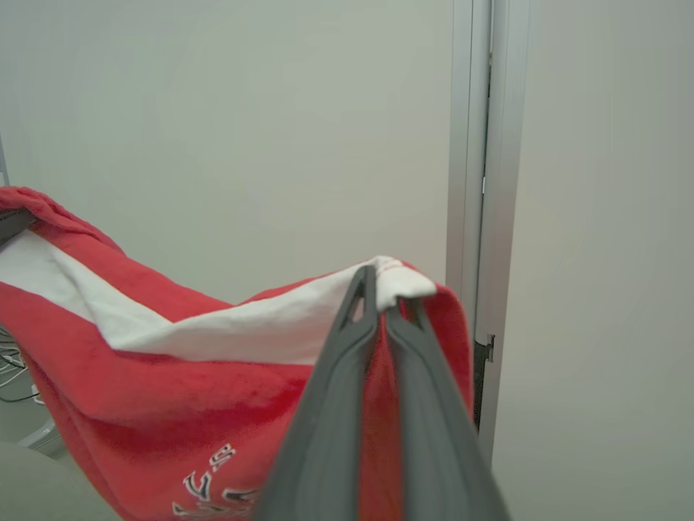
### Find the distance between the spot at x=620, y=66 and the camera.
29.0 cm

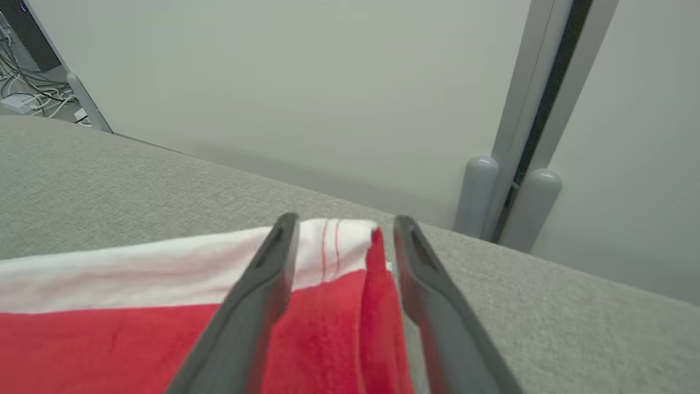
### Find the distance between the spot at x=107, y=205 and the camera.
22.2 cm

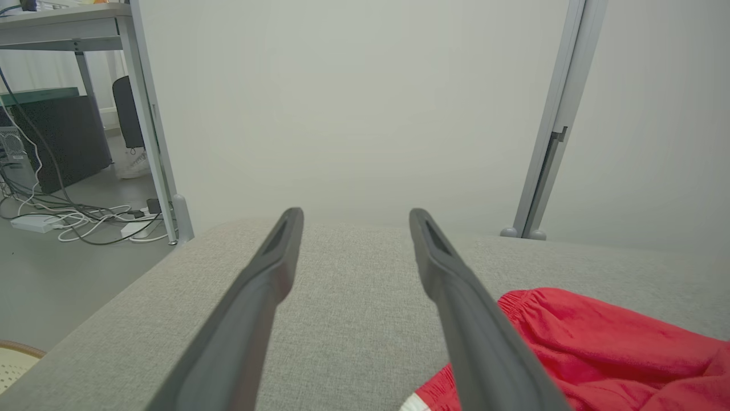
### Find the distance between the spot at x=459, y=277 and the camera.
7.4 cm

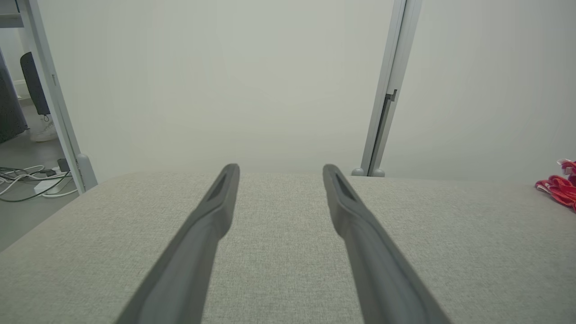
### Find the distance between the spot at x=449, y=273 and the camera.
23.1 cm

